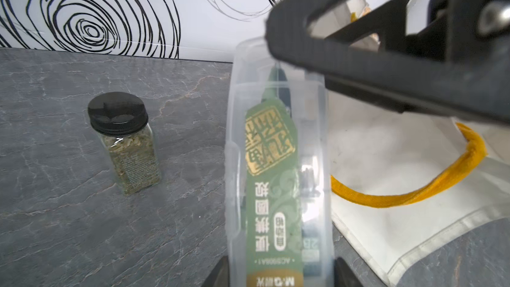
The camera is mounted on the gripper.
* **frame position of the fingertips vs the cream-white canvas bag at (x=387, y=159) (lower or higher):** lower
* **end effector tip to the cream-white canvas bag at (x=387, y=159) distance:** 23.0 centimeters
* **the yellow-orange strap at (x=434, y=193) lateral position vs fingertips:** right: 14.2 centimeters
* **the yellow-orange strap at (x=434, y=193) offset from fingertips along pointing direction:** 9.0 centimeters
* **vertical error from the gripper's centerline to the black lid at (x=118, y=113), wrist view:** up: 3.3 centimeters
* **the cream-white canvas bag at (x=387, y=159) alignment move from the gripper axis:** right: 14.0 centimeters and down: 4.8 centimeters
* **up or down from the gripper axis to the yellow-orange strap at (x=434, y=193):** down
